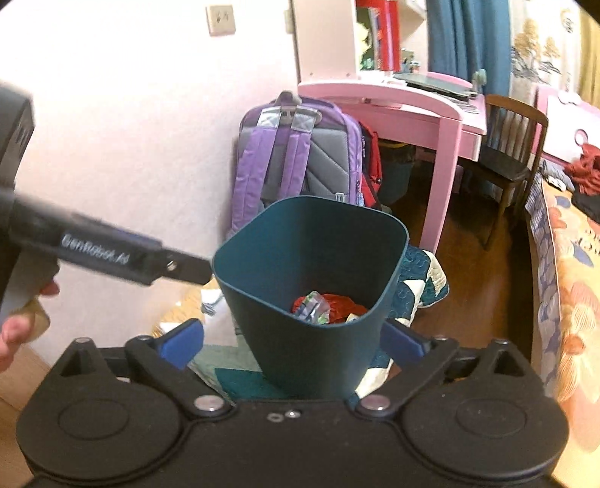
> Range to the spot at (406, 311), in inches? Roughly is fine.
23 in
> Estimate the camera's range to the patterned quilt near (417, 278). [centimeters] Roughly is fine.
66 cm
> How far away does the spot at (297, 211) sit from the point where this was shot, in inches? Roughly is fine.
18 in
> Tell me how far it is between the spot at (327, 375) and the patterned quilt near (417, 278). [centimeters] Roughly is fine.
42 cm
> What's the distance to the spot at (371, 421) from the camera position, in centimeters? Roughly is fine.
5 cm
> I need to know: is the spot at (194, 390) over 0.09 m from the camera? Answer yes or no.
no
